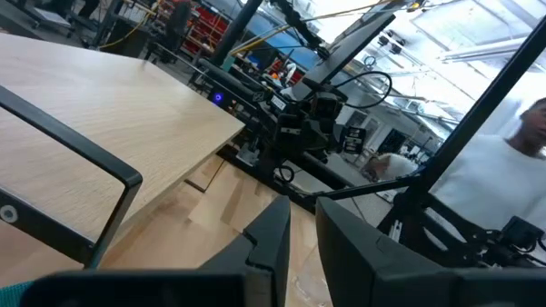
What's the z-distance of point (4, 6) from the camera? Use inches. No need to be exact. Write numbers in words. ninety-five inches
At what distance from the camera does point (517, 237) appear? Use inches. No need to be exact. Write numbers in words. twenty-eight inches
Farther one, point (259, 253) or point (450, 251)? point (450, 251)
